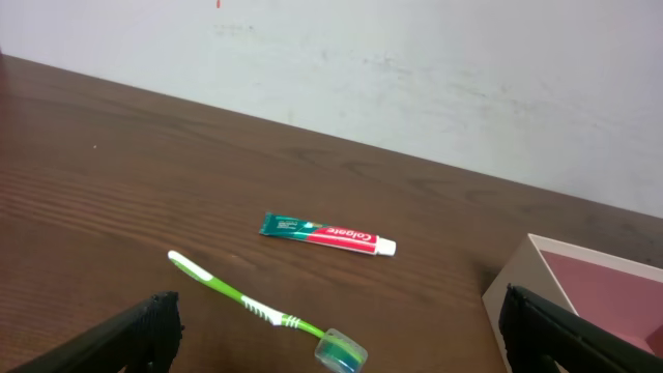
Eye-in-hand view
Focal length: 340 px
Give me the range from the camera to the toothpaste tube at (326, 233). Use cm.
36.5
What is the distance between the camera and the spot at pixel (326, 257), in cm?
35.5
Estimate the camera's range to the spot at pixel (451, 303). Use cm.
34.3
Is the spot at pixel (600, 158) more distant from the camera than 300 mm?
yes
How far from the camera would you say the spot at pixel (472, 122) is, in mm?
594
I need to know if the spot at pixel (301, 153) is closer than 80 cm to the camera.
yes
